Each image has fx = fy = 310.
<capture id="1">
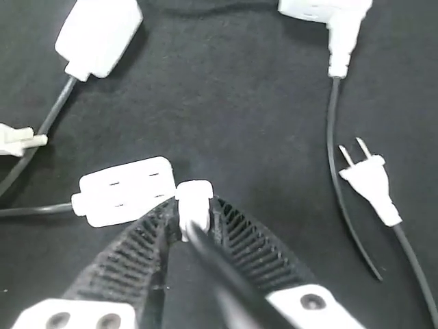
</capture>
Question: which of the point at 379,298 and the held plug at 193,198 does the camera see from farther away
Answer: the point at 379,298

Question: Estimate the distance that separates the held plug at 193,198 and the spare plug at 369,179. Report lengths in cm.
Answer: 11.8 cm

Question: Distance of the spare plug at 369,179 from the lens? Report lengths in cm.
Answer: 18.7 cm

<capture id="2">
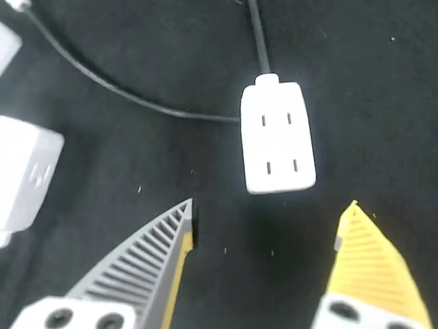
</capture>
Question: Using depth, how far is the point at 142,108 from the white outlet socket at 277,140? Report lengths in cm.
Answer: 7.3 cm

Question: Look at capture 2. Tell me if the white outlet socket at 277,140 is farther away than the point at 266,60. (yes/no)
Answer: no

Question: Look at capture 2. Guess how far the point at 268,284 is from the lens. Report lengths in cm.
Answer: 15.9 cm

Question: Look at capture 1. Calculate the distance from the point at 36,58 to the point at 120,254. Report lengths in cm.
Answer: 15.6 cm

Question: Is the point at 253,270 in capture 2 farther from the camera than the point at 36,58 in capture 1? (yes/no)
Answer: no

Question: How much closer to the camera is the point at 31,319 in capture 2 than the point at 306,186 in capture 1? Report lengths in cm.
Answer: 12.3 cm

